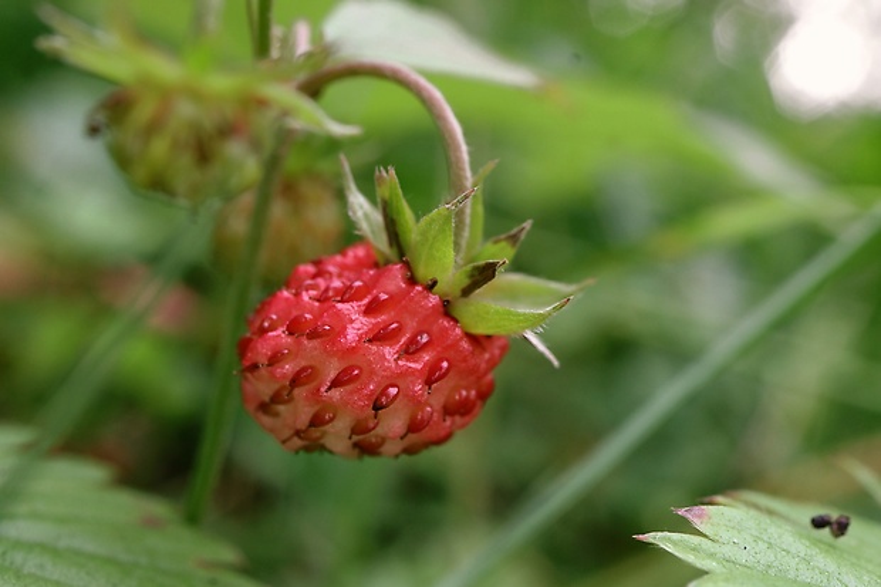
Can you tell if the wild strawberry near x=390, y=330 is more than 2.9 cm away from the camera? Yes.
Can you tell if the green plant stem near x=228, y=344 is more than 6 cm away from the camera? Yes.
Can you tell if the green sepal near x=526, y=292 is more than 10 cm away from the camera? No.
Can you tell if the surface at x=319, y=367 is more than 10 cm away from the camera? No.
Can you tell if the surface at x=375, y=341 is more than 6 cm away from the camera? Yes.
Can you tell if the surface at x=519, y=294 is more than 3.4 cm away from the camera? Yes.
